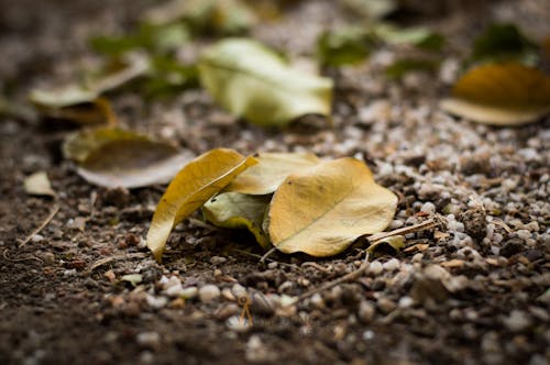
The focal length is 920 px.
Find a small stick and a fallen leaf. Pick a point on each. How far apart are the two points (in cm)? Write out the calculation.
Small stick: pixel (337, 281), depth ≈ 37.5 cm
Fallen leaf: pixel (261, 84), depth ≈ 51.9 cm
Gap in the image plane ≈ 10.2 cm
Depth gap = 51.9 − 37.5 = 14.4 cm
Total distance = √(gap in the image plane² + depth gap²) = √(10.2² + 14.4²) = 17.6 cm
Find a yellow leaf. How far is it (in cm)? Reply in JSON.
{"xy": [329, 208], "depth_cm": 40.6}
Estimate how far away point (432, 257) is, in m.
0.386
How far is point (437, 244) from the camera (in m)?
0.395
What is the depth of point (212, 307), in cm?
37.0
